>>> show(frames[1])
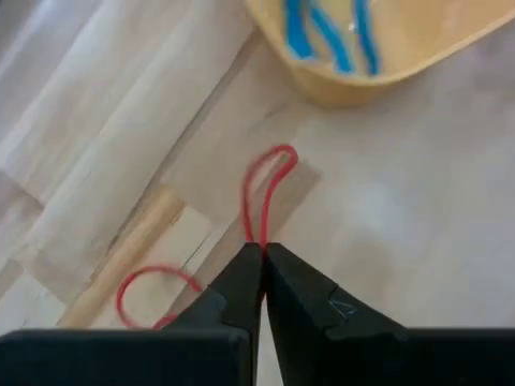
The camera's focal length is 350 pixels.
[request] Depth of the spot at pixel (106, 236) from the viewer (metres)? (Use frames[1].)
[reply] Depth: 0.181 m.
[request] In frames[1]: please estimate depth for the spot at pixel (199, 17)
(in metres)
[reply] It's about 0.186 m away.
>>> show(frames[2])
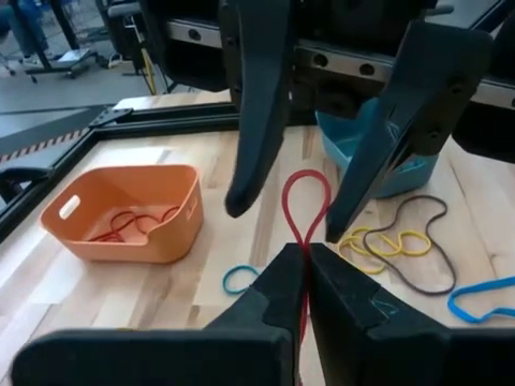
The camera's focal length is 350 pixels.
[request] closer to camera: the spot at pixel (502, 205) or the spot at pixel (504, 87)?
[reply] The spot at pixel (504, 87) is nearer.
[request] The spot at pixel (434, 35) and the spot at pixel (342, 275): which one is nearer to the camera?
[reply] It's the spot at pixel (342, 275).
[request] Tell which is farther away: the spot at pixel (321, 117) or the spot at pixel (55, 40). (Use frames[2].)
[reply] The farther one is the spot at pixel (55, 40).
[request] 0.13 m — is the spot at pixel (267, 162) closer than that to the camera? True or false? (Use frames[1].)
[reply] false
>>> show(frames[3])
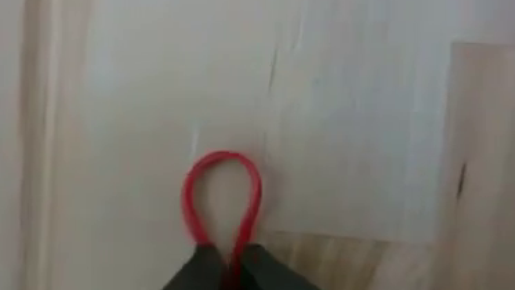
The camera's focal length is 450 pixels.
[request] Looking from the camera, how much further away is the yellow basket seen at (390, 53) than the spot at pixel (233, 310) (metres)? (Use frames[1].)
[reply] The yellow basket seen at (390, 53) is 0.114 m farther back.
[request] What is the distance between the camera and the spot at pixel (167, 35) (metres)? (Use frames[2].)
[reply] Depth: 0.161 m.
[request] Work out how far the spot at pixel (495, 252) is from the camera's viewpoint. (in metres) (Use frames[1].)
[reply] About 0.175 m.
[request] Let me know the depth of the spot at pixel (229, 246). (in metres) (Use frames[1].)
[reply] Close to 0.178 m.
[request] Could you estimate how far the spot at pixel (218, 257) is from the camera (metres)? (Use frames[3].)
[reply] Close to 0.096 m.
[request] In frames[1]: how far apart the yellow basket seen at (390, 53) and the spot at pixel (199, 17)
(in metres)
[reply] The distance is about 0.101 m.
